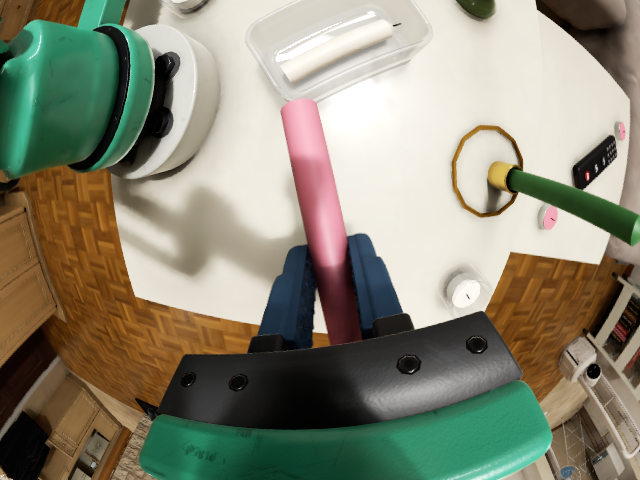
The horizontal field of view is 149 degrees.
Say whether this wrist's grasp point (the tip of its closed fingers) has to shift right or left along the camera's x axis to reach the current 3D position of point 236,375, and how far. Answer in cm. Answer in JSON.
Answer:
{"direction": "left", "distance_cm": 2.4}

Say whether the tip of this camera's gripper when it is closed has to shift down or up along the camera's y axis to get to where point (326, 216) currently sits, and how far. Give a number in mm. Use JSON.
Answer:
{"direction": "up", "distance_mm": 18}

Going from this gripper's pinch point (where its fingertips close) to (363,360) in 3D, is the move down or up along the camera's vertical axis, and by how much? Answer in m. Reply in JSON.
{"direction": "down", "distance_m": 0.016}

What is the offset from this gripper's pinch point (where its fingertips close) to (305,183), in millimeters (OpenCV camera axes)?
(-12, -33, -13)

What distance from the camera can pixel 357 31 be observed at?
14.0cm

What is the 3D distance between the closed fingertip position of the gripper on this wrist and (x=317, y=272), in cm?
1.4

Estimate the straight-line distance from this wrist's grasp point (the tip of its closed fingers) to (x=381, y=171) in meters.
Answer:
0.119

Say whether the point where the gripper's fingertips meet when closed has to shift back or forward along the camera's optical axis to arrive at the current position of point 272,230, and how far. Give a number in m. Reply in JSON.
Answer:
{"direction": "forward", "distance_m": 0.110}

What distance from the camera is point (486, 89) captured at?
0.165 meters

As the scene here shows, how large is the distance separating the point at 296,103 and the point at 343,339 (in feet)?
0.378

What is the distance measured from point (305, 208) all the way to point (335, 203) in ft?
0.045

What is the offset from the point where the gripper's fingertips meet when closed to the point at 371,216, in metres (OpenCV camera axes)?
(0.042, -0.029, 0.101)

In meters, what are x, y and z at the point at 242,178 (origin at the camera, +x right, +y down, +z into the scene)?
(-0.071, -0.056, 0.212)

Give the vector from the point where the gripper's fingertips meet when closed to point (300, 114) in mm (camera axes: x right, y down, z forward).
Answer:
(-15, -67, -15)

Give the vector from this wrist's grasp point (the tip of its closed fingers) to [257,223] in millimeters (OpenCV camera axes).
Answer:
(-65, -23, 108)

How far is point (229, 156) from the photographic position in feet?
0.670

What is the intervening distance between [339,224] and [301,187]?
0.024 m

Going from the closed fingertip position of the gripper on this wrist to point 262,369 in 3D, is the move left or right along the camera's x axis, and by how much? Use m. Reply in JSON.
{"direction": "left", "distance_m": 0.018}

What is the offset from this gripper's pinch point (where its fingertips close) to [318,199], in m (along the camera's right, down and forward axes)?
(-0.006, -0.025, -0.014)

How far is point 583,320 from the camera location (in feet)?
2.845
